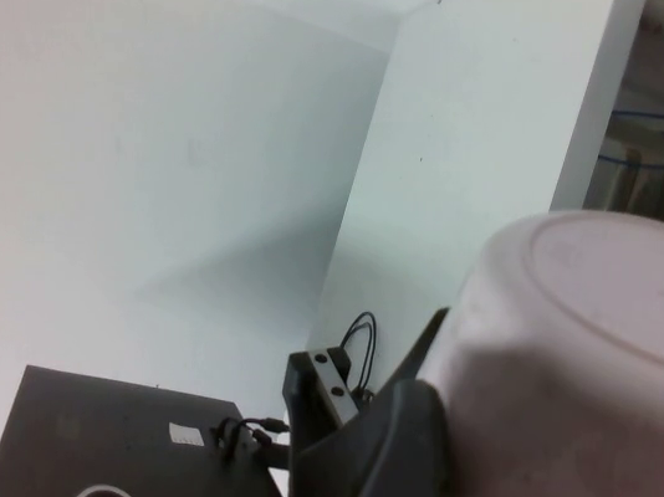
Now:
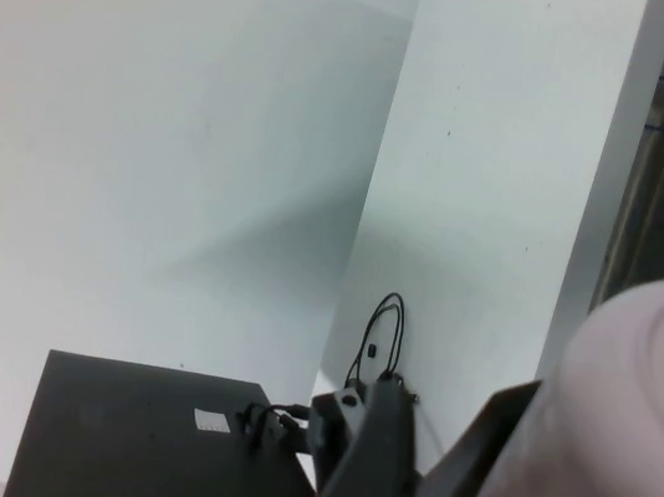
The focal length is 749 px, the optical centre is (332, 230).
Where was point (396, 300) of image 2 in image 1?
[368, 318]
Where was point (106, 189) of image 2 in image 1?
[88, 209]
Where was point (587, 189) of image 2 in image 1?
[546, 209]
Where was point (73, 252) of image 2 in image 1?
[54, 270]
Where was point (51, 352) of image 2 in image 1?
[28, 367]
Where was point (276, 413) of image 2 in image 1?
[249, 427]
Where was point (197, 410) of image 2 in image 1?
[171, 424]
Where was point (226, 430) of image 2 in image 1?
[200, 443]
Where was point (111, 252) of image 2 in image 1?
[91, 271]
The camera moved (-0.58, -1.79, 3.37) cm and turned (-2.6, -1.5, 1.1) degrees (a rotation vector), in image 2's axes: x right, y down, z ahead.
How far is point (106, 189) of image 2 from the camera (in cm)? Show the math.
Match in image 1: (88, 209)
Lens distortion: small
With the camera's turn undone = (88, 209) rotated by (2.6, 1.5, -1.1) degrees = (108, 180)
Disparity in y = 180 − 189 = -9 px, too small to triangulate
Depth by eye ≈ 122.6 cm
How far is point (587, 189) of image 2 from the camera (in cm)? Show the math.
Match in image 1: (546, 209)
Lens distortion: small
With the camera's turn undone = (546, 209) rotated by (2.6, 1.5, -1.1) degrees = (567, 170)
Disparity in x = 567 − 587 = -20 px
Pixels from centre = 567 − 332 = 235 px
Depth = (focal length × move right − pixels from centre × move ahead) ÷ disparity = (749 × (-0.58) − 235 × 3.37) ÷ (-20) = (-434.42 − 791.95) ÷ (-20) = -1226.37 ÷ (-20) = 61.3 cm
